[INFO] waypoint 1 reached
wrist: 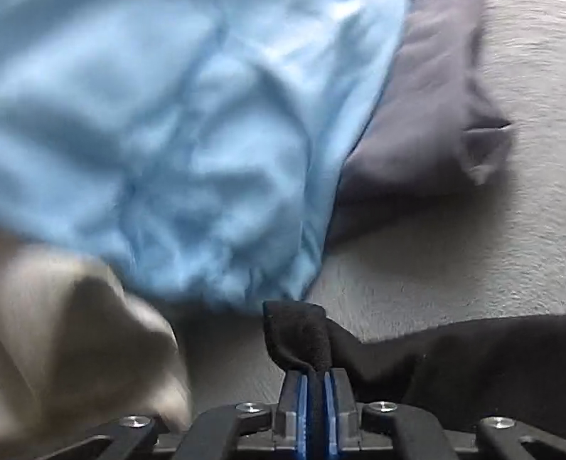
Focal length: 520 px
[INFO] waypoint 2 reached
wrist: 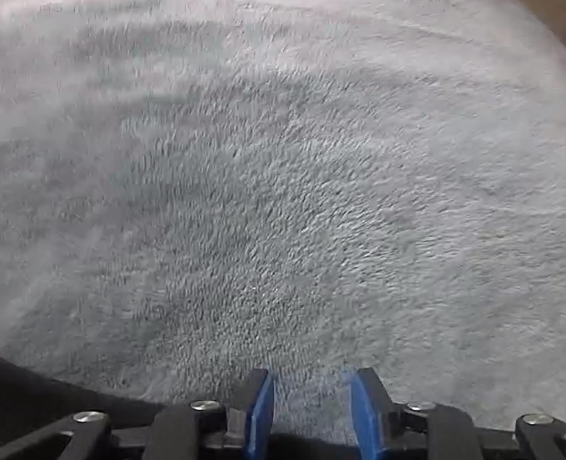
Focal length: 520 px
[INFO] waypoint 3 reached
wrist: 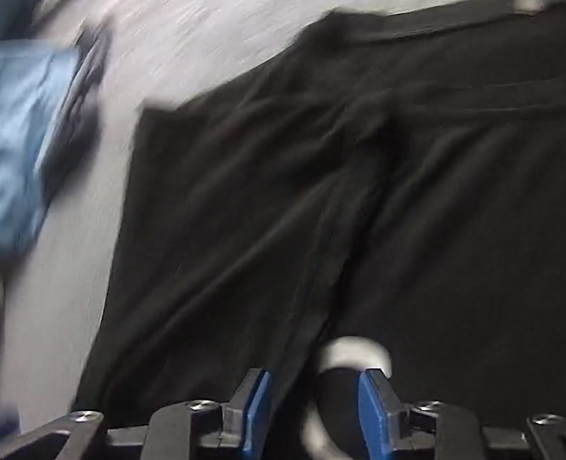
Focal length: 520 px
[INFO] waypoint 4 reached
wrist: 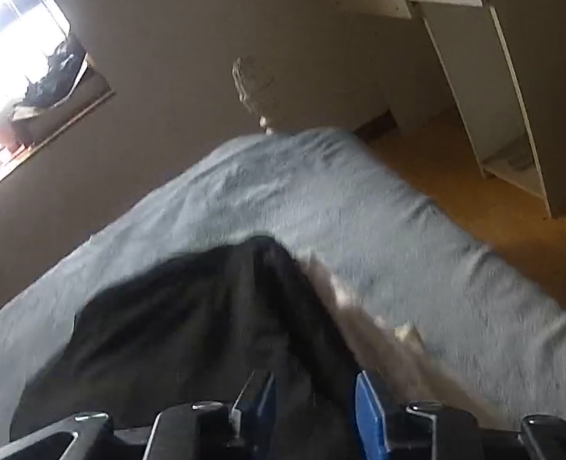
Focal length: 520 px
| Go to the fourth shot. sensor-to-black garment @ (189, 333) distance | 30cm |
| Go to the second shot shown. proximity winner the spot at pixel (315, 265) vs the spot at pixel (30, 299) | the spot at pixel (30, 299) |
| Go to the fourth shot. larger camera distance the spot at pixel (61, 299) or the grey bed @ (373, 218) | the spot at pixel (61, 299) |
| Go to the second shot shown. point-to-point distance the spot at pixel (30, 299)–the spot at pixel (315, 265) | 10cm |
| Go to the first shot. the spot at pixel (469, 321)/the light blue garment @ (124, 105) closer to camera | the spot at pixel (469, 321) |
